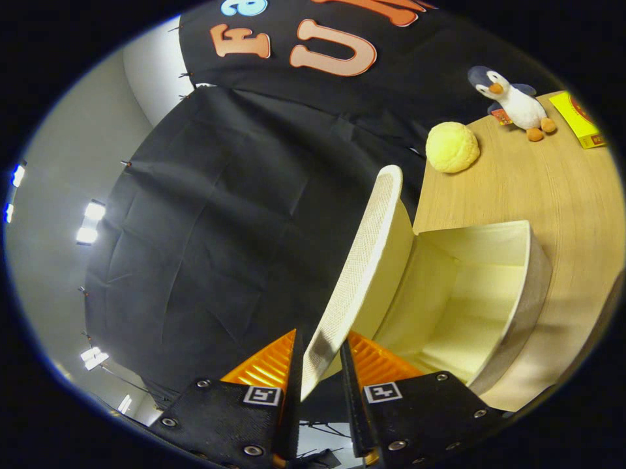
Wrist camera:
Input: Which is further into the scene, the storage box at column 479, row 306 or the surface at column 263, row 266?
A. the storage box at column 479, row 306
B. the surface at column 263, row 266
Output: B
